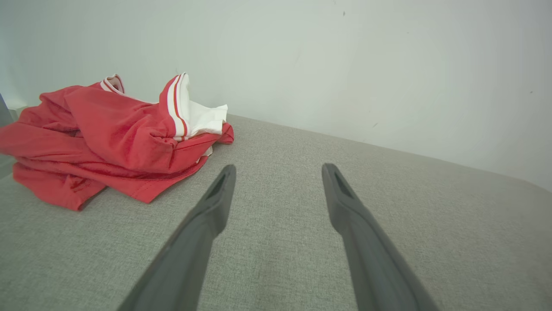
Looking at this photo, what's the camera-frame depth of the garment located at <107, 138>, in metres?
0.215 metres
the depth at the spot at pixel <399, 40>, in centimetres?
51.0 centimetres
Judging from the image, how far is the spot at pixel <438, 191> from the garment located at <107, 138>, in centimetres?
47.5 centimetres
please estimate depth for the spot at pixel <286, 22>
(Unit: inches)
20.1 inches
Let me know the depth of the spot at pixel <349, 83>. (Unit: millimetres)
572 millimetres
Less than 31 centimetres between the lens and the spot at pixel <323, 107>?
No
